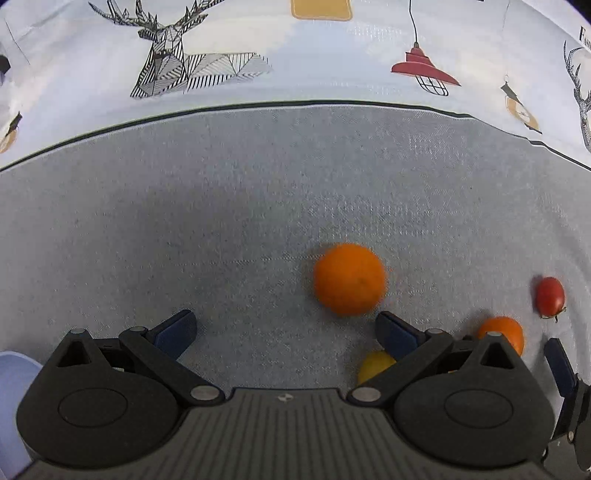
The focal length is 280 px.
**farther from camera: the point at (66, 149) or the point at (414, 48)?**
the point at (414, 48)

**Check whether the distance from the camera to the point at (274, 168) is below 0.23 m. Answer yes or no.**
yes

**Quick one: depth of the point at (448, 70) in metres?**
around 0.206 m

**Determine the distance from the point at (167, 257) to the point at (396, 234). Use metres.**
around 0.140 m

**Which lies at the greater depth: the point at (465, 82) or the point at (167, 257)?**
the point at (465, 82)

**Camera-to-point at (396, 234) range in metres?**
around 0.160 m

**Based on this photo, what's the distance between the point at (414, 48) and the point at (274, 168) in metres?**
around 0.211 m

